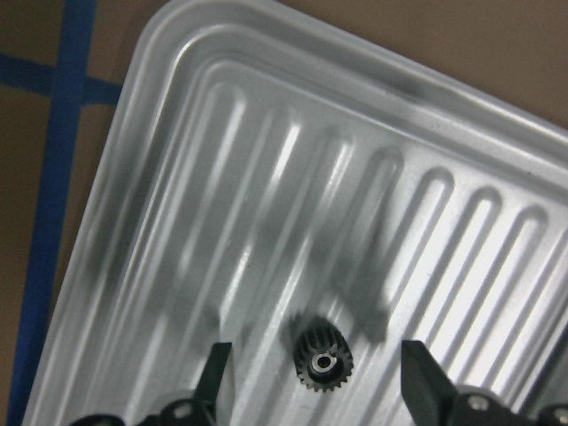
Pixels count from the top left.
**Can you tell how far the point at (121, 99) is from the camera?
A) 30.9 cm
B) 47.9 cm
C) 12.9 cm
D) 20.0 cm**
C) 12.9 cm

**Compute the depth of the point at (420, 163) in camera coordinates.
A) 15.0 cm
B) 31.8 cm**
A) 15.0 cm

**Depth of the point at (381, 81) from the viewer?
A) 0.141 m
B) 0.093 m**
A) 0.141 m

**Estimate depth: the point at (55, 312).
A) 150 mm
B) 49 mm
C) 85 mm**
A) 150 mm

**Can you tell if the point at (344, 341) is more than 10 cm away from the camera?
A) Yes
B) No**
A) Yes

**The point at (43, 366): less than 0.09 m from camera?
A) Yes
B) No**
B) No

